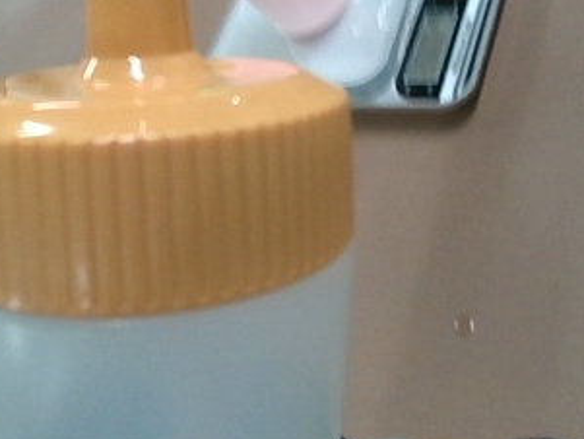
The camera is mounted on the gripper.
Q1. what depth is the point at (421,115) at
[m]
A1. 0.467 meters.

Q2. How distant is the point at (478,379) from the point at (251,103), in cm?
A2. 31.9 centimeters.

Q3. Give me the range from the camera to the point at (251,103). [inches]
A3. 3.2 inches.

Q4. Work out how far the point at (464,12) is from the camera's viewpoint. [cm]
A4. 46.3 centimeters.

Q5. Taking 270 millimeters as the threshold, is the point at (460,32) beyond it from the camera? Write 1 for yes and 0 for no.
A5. 1

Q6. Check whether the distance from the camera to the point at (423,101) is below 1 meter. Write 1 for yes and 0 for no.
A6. 1

